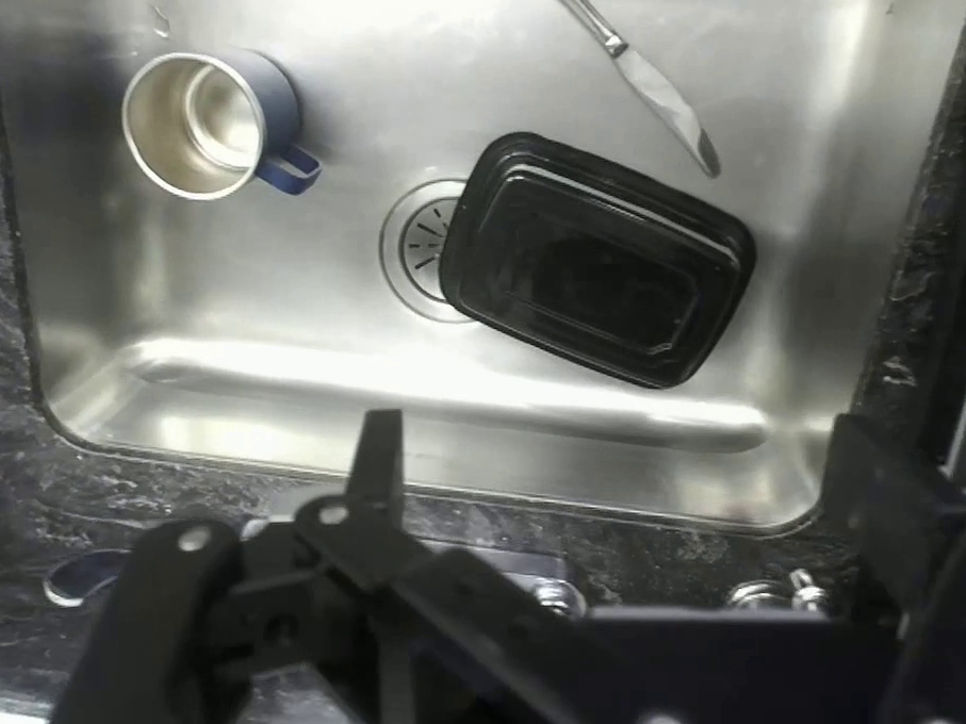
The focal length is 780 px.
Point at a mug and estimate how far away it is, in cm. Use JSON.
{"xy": [208, 108], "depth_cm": 56.1}
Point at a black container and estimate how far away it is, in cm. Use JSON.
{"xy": [596, 264], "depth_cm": 55.8}
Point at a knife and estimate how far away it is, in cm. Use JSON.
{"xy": [639, 72], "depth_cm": 53.9}
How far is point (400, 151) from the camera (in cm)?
57.8
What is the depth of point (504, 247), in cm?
56.2
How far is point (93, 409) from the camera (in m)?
0.566
